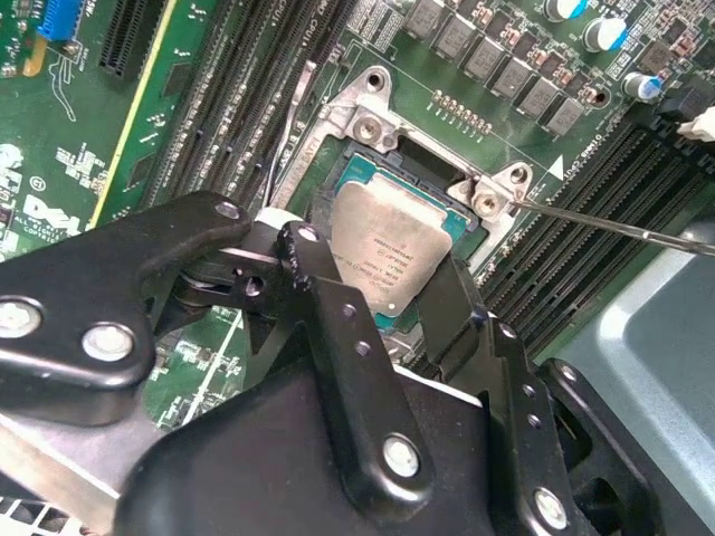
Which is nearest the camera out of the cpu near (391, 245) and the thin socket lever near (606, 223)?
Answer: The thin socket lever.
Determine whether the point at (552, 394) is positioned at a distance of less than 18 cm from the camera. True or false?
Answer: True.
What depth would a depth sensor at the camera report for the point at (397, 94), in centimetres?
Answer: 13.8 cm.
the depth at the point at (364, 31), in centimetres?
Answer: 13.0 cm.
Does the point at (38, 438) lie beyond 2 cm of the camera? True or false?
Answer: True.
